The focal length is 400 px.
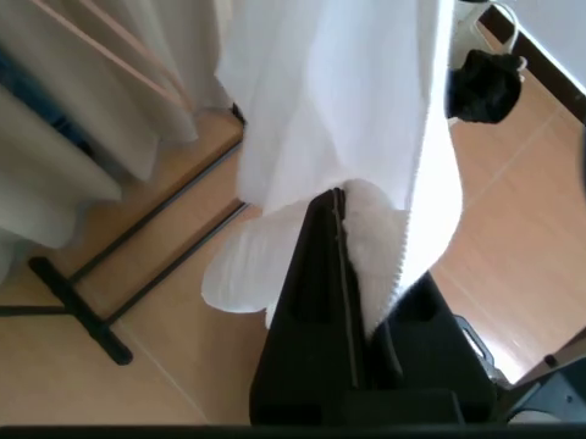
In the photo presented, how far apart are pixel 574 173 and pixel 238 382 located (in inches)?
53.62

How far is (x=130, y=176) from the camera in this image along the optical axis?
121.2 cm

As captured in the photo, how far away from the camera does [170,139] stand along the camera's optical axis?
4.053 feet

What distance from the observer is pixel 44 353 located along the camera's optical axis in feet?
3.737

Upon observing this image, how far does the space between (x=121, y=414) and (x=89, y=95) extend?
2.770 feet

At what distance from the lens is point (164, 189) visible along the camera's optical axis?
125.6 cm

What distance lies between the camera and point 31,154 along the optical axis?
84.4 centimetres

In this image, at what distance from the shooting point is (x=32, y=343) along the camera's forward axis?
114.3cm

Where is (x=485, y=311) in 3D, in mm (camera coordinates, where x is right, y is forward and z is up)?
(626, 1253, -300)

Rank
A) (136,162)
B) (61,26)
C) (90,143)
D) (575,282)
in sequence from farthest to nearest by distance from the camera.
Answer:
(575,282)
(136,162)
(90,143)
(61,26)

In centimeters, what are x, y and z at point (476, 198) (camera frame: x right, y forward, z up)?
(63.6, 133.8, 7.5)

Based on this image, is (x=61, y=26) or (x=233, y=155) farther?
(x=233, y=155)

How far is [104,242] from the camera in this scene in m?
1.208

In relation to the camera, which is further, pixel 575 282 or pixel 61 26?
pixel 575 282

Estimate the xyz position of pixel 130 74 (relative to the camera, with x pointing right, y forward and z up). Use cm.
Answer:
(-35.2, 88.4, 31.5)

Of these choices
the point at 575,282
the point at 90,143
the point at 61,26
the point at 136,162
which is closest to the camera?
the point at 61,26

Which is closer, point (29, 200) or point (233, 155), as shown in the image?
point (29, 200)

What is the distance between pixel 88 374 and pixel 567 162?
1.722 m

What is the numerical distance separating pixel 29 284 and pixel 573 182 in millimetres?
1804

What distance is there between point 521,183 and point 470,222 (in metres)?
0.258

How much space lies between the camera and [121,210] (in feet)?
4.043

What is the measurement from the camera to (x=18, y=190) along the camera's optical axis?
92.0 centimetres

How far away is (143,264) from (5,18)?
0.764 metres
